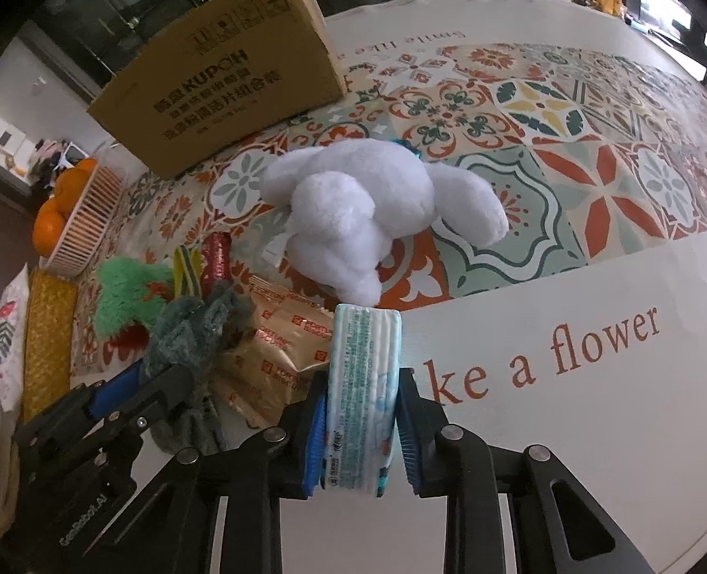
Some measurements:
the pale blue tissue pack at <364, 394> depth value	9.6 cm
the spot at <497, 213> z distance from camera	12.2 cm
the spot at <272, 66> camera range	18.9 cm
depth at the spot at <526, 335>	13.4 cm
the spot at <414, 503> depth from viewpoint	12.1 cm
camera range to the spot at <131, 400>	9.8 cm
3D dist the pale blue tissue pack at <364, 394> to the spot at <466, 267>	9.7 cm
